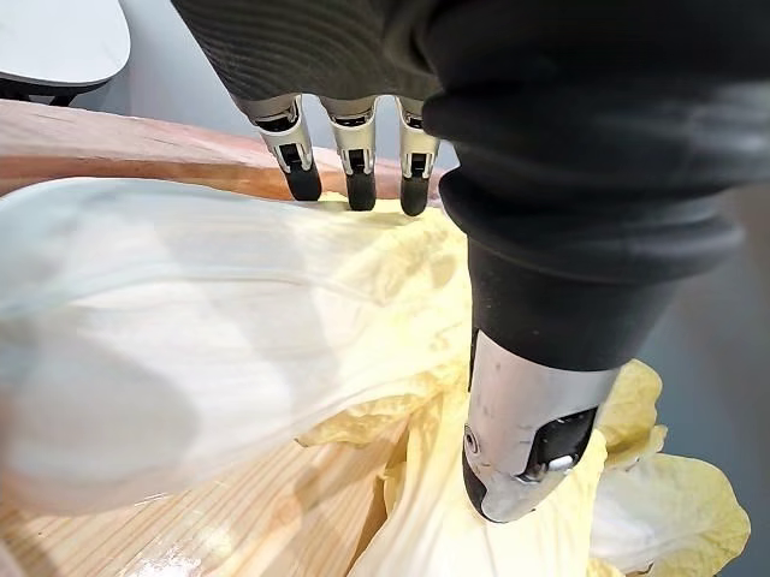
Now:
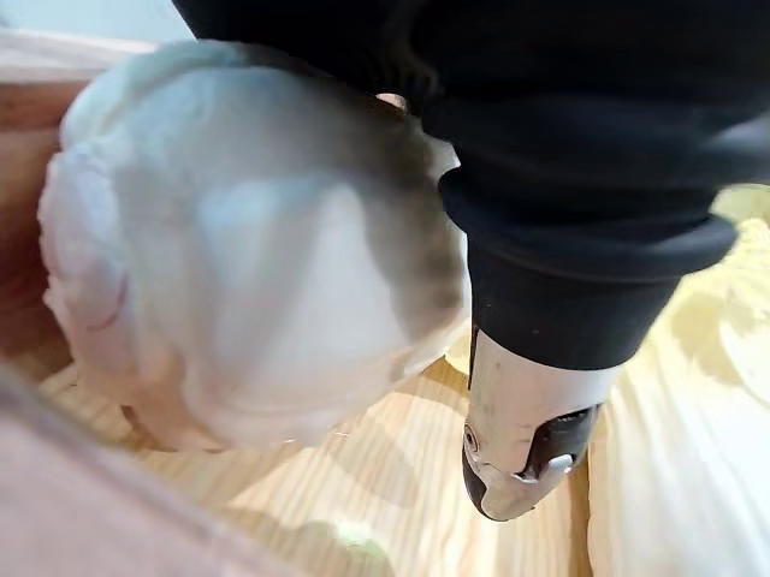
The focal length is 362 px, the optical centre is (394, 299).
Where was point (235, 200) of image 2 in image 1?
[62, 276]
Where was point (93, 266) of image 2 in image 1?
out of view
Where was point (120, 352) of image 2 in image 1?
out of view
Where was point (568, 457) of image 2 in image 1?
on the gripper
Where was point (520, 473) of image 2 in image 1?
on the gripper
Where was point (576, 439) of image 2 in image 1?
on the gripper
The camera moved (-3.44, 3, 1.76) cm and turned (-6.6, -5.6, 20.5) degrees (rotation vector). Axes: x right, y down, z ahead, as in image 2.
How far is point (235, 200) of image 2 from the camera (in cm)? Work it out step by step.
Same point in image 1: (62, 276)
Lens distortion: small
Corrected for the turn = (62, 276) rotated by (6.6, 5.6, -20.5) degrees = (127, 341)
Disparity in y = 341 - 200 = 141 px
Pixels from centre = 341 - 299 = 42 px
Depth = (focal length × move down - pixels from centre × move ahead) / disparity = (362 × 3 - 42 × 1.76) / 141 = (1086 - 73.92) / 141 = 1012.08 / 141 = 7.2 cm
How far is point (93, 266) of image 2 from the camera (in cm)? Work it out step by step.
Same point in image 1: out of view, so can't triangulate
Depth ≈ 7.5 cm
